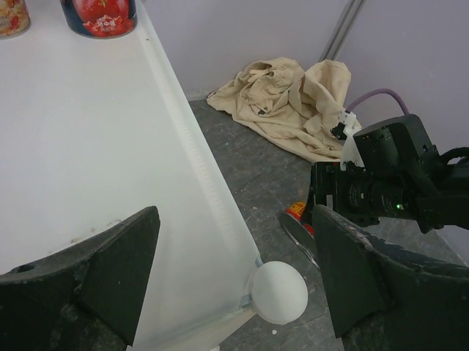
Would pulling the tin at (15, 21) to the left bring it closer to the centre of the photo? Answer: no
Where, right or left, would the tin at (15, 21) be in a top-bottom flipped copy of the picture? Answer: left
